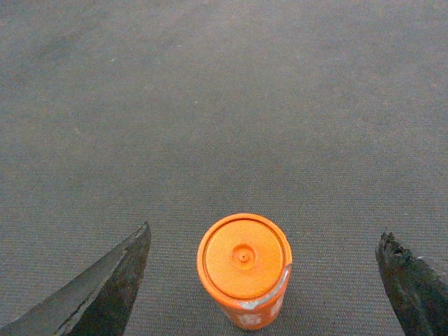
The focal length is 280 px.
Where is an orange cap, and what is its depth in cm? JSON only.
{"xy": [244, 270], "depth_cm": 12.8}
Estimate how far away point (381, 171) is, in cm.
25.5
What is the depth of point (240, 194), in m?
0.251
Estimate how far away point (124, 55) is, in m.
0.444
